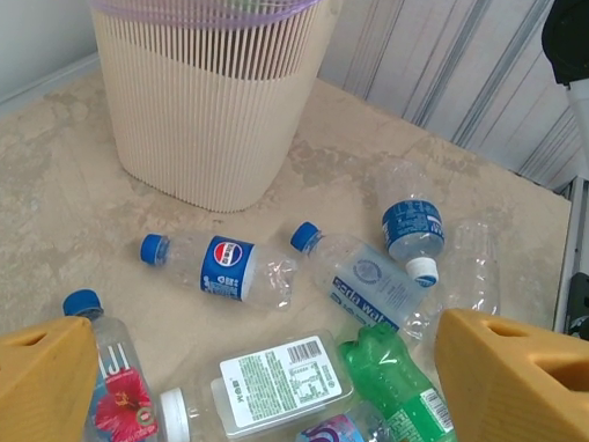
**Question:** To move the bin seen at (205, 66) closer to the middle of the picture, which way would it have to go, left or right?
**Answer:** right

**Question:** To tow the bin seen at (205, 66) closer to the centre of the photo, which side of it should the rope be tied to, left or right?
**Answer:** right

